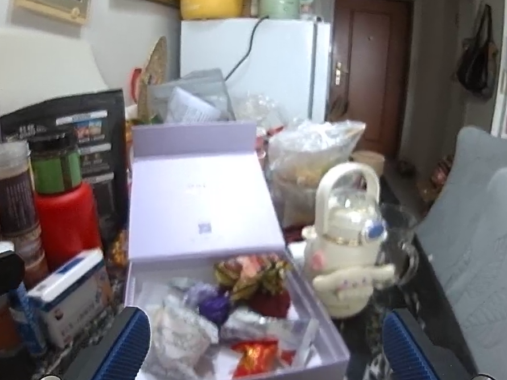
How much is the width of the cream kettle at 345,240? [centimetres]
9.9
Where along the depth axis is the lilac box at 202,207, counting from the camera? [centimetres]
52.8
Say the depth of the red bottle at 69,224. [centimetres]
41.6
